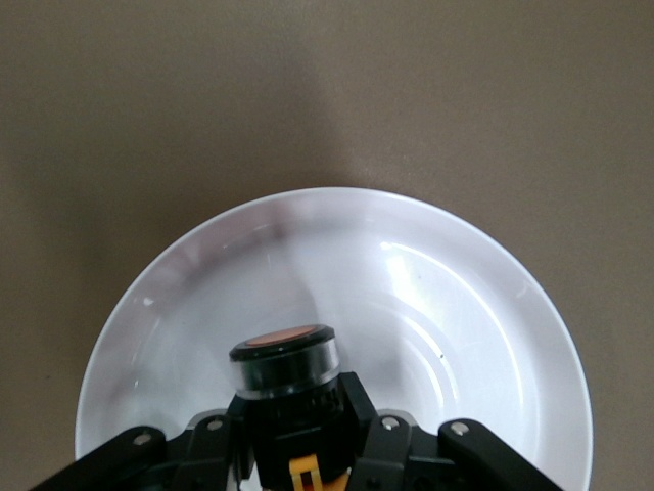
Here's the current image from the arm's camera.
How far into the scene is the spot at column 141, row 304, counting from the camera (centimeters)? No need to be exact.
From the lens, the spot at column 141, row 304 is about 14 cm away.
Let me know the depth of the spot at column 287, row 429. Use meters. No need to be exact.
Relative to the camera, the spot at column 287, row 429 sits at a depth of 0.11 m.
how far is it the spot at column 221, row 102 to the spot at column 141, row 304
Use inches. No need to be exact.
The vector from the spot at column 221, row 102 to the spot at column 141, row 304 has a length of 3 in.
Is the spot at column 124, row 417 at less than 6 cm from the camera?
no
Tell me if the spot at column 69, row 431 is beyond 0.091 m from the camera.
yes
